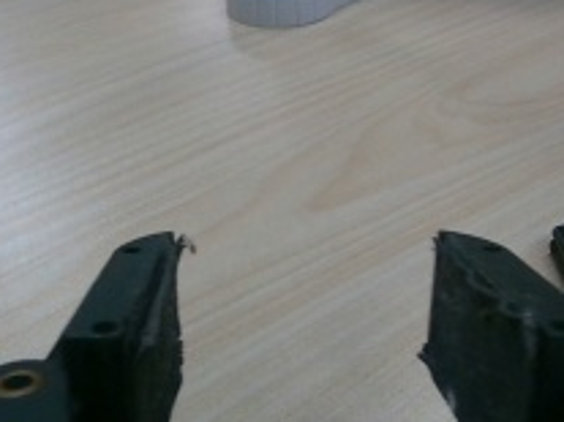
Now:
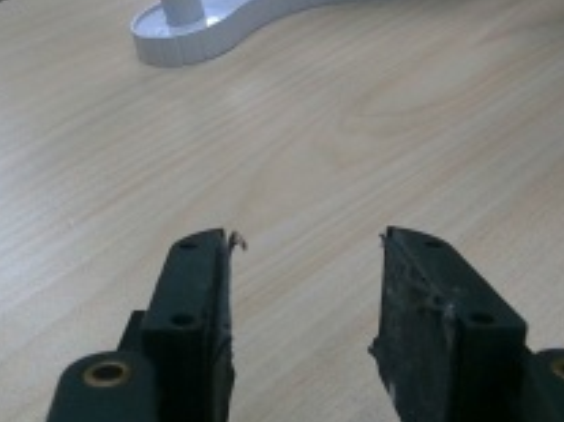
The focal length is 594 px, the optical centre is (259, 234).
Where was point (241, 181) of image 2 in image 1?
[342, 145]
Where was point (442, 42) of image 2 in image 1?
[539, 42]
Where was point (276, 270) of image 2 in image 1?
[384, 234]
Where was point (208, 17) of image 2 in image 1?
out of view
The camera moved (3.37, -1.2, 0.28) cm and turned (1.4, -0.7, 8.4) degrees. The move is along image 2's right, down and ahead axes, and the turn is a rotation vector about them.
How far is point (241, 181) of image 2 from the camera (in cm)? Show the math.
Match in image 1: (342, 145)
Lens distortion: small
Without the rotation = (342, 145) rotated by (-1.4, 0.7, -8.4) degrees = (336, 148)
Disparity in x = 336 - 241 = 95 px
Pixels from centre = 336 - 259 = 77 px
Depth = (focal length · move right - pixels from centre · move ahead) / disparity = (594 · 3.37 - 77 · 0.28) / 95 = (2001.78 - 21.56) / 95 = 1980.22 / 95 = 20.8 cm
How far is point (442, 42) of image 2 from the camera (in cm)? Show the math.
Match in image 1: (539, 42)
Lens distortion: small
Without the rotation = (539, 42) rotated by (-1.4, 0.7, -8.4) degrees = (516, 18)
Disparity in x = 516 - 442 = 74 px
Pixels from centre = 516 - 259 = 257 px
Depth = (focal length · move right - pixels from centre · move ahead) / disparity = (594 · 3.37 - 257 · 0.28) / 74 = (2001.78 - 71.96) / 74 = 1929.82 / 74 = 26.1 cm
